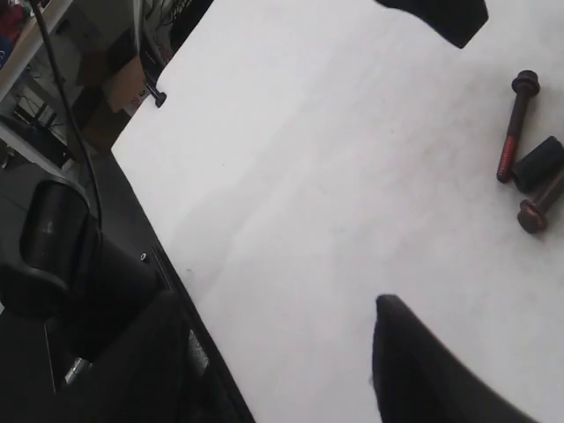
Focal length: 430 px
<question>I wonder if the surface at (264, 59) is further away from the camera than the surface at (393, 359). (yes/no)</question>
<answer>Yes.</answer>
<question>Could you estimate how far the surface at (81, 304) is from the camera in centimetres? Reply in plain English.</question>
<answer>The camera sees the surface at (81, 304) at a depth of 34.0 cm.</answer>
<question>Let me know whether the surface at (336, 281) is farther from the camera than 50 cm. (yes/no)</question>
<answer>No.</answer>
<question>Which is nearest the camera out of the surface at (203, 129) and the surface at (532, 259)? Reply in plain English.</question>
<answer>Of the surface at (203, 129) and the surface at (532, 259), the one in front from the camera's view is the surface at (532, 259).</answer>
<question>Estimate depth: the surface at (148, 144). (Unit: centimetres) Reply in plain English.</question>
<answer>From the lens, the surface at (148, 144) is about 61.1 cm away.</answer>
